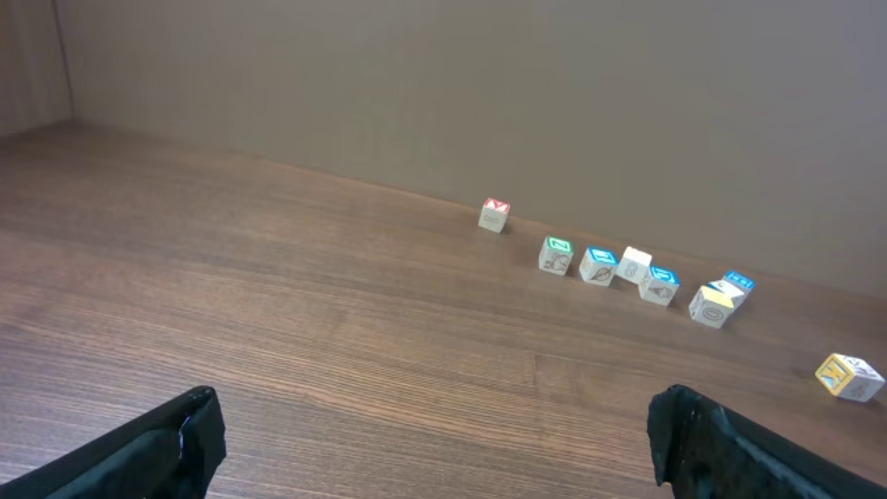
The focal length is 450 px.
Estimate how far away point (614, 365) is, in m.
0.392
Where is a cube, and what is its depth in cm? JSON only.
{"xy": [599, 264], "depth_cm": 49.8}
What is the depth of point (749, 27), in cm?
49.8
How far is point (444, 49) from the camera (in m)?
0.538
